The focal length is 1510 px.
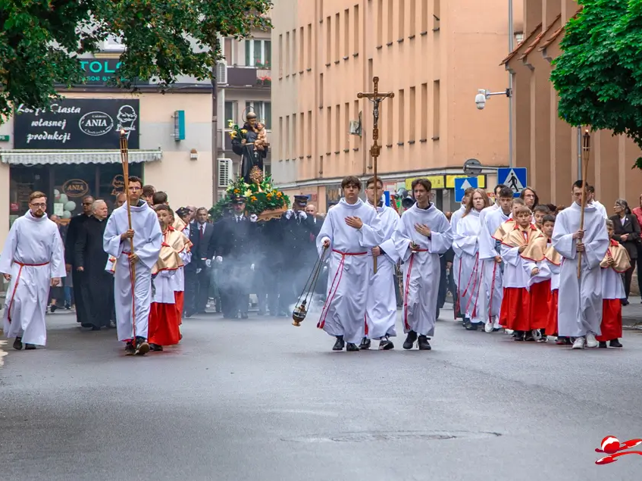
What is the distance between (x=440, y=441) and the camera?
9073 mm

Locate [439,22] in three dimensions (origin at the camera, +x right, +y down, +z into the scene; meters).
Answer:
(4.06, -7.51, 51.84)

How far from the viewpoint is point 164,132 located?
39714 millimetres

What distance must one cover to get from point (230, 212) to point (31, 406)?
14.8 m

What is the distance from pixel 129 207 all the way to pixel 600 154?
18899 millimetres

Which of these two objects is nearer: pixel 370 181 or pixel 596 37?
pixel 370 181

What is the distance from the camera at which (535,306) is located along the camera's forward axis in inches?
731

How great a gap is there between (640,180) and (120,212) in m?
17.1

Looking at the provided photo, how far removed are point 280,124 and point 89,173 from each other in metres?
35.2

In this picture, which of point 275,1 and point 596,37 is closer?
point 596,37

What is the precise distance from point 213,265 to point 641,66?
27.0 ft

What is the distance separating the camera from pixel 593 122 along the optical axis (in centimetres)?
2185

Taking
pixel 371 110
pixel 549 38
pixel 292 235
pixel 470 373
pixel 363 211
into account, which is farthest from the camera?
pixel 371 110

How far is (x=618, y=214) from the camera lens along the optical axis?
82.8 feet

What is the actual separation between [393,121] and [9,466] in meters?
49.7

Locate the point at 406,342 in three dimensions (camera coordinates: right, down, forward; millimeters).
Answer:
(938, 1120, 16516)

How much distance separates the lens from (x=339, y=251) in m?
16.6

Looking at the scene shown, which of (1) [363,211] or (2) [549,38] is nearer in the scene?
(1) [363,211]

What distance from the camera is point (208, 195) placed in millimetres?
40098

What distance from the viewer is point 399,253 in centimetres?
1650

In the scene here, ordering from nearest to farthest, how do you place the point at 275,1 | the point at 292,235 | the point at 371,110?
the point at 292,235, the point at 371,110, the point at 275,1

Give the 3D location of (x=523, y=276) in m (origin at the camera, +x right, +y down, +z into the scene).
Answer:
(2.55, 0.46, 19.00)

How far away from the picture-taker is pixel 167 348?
57.0ft
